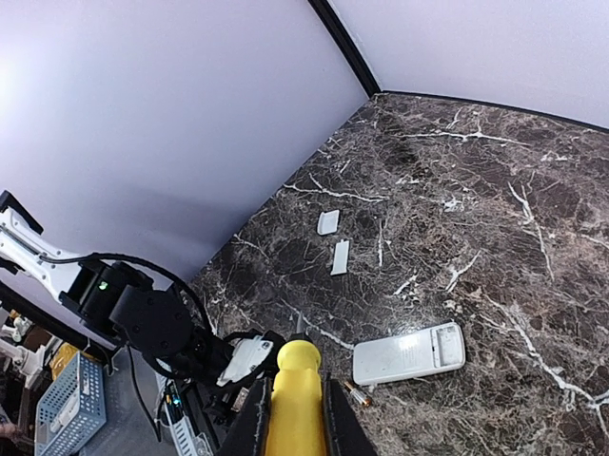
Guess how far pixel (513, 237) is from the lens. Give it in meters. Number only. 0.355
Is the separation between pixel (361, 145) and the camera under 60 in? Yes.
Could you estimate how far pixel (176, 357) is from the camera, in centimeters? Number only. 28.3
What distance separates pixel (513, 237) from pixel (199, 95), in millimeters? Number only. 632
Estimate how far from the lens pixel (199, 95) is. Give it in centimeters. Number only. 63.4
